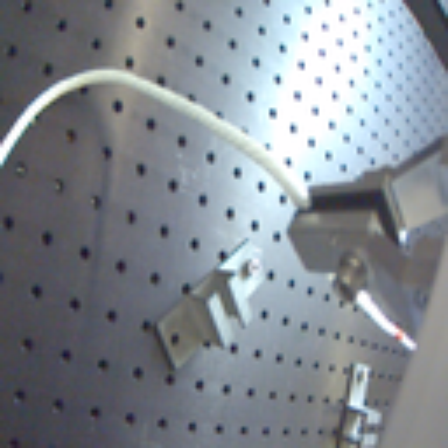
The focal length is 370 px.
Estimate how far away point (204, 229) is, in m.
0.26
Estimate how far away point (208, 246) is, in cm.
26.5
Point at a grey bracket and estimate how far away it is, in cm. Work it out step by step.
Position in the image: (208, 313)
Edges: (170, 358), (262, 266)
Size in the image = √((262 − 170)² + (358 − 266)²) = 130 px
Physical size ≈ 8.8 cm
Distance = focal length × physical size / size in the image = 370 × 8.8 / 130 = 25.0 cm
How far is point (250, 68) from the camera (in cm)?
28.8
